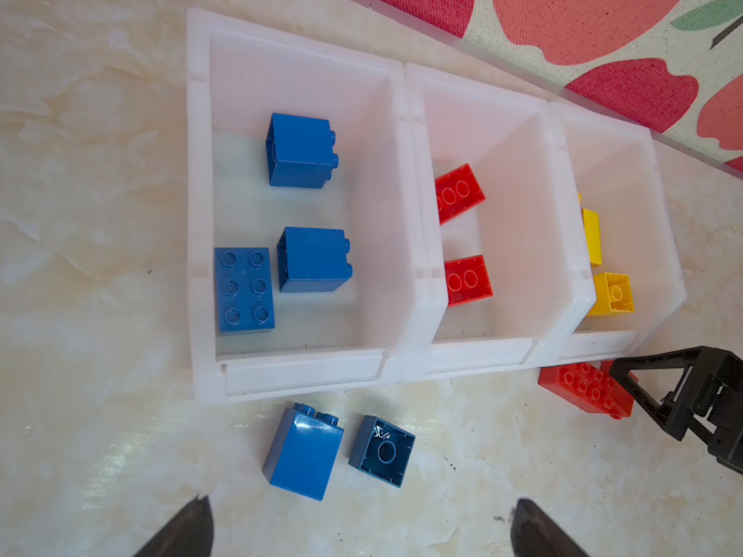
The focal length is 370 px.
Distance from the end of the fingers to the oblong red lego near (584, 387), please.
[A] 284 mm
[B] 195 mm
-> [A]
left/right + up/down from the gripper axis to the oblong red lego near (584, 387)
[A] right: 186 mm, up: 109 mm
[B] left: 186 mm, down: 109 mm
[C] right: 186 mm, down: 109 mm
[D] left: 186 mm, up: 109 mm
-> [C]
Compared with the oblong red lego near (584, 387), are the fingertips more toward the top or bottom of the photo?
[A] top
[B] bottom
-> [B]
